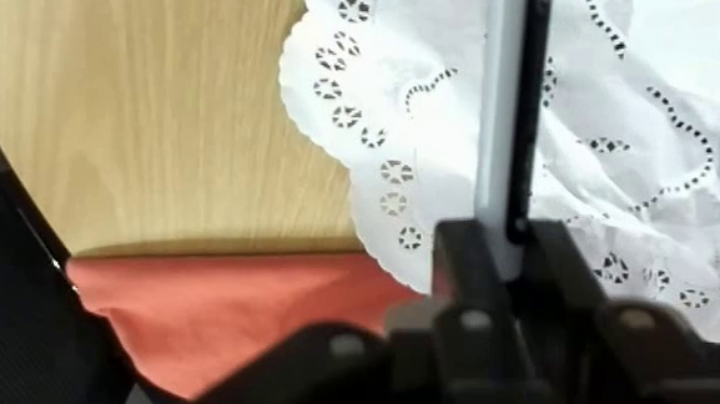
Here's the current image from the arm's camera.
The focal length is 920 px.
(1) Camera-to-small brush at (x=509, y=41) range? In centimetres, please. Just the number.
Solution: 14.8
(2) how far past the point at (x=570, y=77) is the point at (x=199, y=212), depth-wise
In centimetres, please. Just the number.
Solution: 14.4
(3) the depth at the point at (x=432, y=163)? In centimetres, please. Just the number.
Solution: 41.4
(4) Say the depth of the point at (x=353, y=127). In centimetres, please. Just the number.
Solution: 41.8
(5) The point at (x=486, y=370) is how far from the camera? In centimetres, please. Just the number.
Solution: 11.6
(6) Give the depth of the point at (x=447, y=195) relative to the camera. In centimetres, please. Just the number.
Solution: 41.6
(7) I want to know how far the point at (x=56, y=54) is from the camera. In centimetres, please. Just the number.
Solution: 45.1
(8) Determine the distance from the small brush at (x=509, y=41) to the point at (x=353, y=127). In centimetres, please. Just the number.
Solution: 27.2
